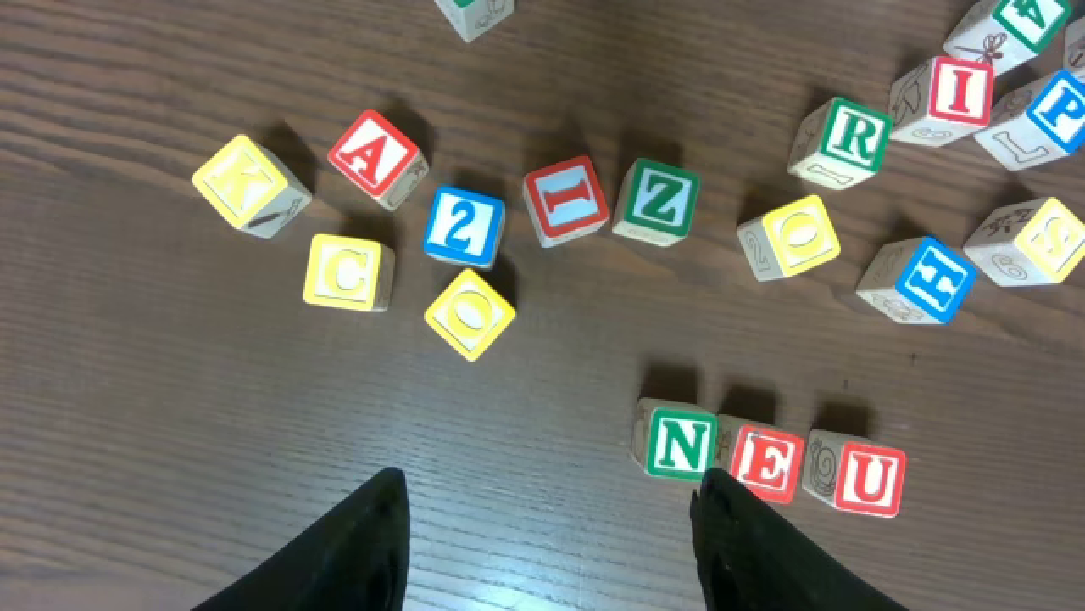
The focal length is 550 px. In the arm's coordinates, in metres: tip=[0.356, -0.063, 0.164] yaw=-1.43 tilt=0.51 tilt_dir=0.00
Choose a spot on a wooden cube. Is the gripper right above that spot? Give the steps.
Wooden cube: pixel (841, 141)
Going straight down, the gripper lands at: (516, 394)
Error right in the image ≈ 0.145 m
Error up in the image ≈ 0.118 m
Image right, in the arm's axes = (cos(yaw), sin(yaw)) = (cos(-1.43), sin(-1.43)) = (0.140, -0.990)
Image up, in the arm's axes = (-sin(yaw), cos(yaw)) = (0.990, 0.140)
Move = error right × image right + error up × image up = 0.145 × (0.140, -0.990) + 0.118 × (0.990, 0.140) = (0.137, -0.127) m
New position = tip + move = (0.356, -0.063) + (0.137, -0.127) = (0.493, -0.190) m
Distance to move = √(0.137² + (-0.127)²) = 0.187 m
Lined up (within 0.02 m)? 0.187 ≥ 0.02, so no
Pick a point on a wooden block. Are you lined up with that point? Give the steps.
Wooden block: pixel (375, 153)
Going straight down, the gripper lands at: (516, 394)
Error right in the image ≈ -0.063 m
Error up in the image ≈ 0.106 m
Image right, in the arm's axes = (cos(yaw), sin(yaw)) = (cos(-1.43), sin(-1.43)) = (0.140, -0.990)
Image up, in the arm's axes = (-sin(yaw), cos(yaw)) = (0.990, 0.140)
Move = error right × image right + error up × image up = -0.063 × (0.140, -0.990) + 0.106 × (0.990, 0.140) = (0.096, 0.077) m
New position = tip + move = (0.356, -0.063) + (0.096, 0.077) = (0.452, 0.014) m
Distance to move = √(0.096² + 0.077²) = 0.123 m
Lined up (within 0.02 m)? 0.123 ≥ 0.02, so no
